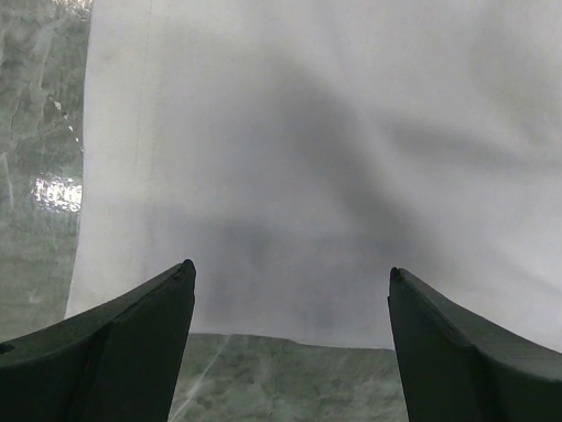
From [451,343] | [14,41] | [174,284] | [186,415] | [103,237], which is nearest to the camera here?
[451,343]

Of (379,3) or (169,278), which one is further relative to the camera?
(379,3)

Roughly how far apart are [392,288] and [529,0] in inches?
5.22

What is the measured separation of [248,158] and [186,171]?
25 millimetres

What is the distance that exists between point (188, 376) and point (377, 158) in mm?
132

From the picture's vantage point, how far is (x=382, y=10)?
167mm

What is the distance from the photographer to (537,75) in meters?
0.180

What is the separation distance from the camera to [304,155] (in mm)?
179

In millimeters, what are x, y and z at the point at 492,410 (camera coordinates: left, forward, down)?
(-33, 63, 31)

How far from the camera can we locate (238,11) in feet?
0.534

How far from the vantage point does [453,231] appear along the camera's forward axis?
0.195m

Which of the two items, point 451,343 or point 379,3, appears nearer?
point 451,343

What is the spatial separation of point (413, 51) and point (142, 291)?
0.137 metres

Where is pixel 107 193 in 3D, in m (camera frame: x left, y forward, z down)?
(0.069, 0.175, -0.007)

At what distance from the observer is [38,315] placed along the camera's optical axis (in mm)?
186

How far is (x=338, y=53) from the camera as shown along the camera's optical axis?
0.558ft

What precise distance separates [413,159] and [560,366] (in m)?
0.131

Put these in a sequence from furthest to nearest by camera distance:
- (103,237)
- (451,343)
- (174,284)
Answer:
(103,237) → (174,284) → (451,343)

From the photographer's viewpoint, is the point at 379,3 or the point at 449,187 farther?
the point at 449,187

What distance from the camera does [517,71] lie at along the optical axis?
0.586 ft

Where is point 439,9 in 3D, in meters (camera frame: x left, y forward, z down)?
(-0.063, 0.169, -0.080)

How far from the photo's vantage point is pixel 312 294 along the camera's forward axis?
19.6 centimetres

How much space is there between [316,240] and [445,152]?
0.224ft
